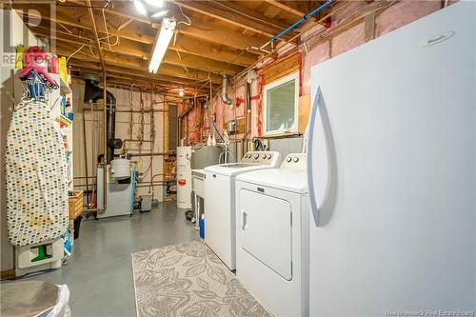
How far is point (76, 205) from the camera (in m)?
2.588
